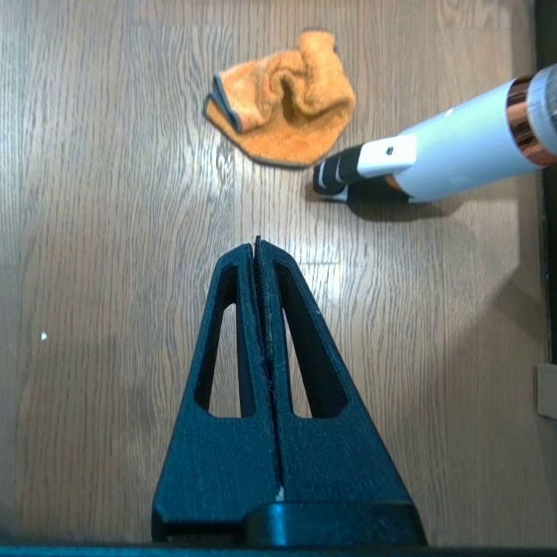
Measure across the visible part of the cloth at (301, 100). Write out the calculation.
Real size: about 15.0 cm
Edges: (228, 137), (348, 78)
Apparent size = sqrt((348 - 228)^2 + (137 - 78)^2) = 134 px
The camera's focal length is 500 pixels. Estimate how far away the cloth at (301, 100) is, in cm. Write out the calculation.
Distance = focal length * real size / apparent size = 500 * 15.0 / 134 = 56.0 cm
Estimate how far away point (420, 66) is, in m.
0.626
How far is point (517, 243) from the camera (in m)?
0.612
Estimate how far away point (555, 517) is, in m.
0.574
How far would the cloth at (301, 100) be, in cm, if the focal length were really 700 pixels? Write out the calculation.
Distance = focal length * real size / apparent size = 700 * 15.0 / 134 = 78.4 cm
